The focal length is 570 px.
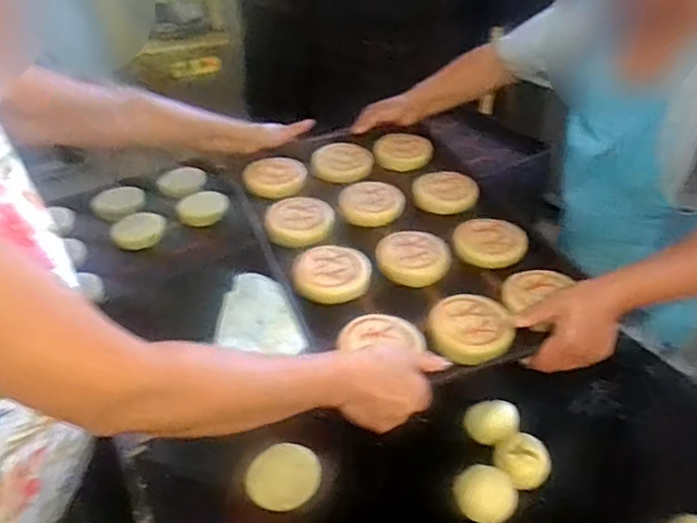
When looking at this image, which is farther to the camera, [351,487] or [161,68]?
[161,68]

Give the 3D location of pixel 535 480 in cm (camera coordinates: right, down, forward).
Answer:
(25.8, 30.2, 78.1)

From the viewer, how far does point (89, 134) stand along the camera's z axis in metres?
0.794

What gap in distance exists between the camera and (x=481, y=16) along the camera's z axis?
208.0 centimetres

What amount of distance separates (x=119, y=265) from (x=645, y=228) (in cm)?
95.8

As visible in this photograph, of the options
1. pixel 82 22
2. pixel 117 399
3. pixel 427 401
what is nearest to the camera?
pixel 117 399

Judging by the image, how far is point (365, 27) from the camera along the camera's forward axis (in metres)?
2.441

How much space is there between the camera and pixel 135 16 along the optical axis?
2.246m

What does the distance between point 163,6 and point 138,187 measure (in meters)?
1.421

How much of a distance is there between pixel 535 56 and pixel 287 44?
1.979 meters

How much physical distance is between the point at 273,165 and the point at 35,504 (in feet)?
1.913

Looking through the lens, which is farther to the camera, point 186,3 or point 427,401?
point 186,3

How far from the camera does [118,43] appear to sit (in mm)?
2287

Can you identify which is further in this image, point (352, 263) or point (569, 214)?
point (569, 214)

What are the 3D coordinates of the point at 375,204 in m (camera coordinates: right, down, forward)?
(0.043, -0.092, 0.922)

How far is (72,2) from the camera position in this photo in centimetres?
204.8

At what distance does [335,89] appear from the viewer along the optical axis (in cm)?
265.0

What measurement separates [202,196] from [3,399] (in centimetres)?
68.2

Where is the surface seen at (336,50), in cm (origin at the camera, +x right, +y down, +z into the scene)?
(-5.7, -96.4, 260.1)

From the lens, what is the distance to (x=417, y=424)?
874 millimetres

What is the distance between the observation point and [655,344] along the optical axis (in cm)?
109.2

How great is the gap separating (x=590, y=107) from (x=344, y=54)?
1.805 meters

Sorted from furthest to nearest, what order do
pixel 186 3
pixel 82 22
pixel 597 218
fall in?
pixel 186 3
pixel 82 22
pixel 597 218
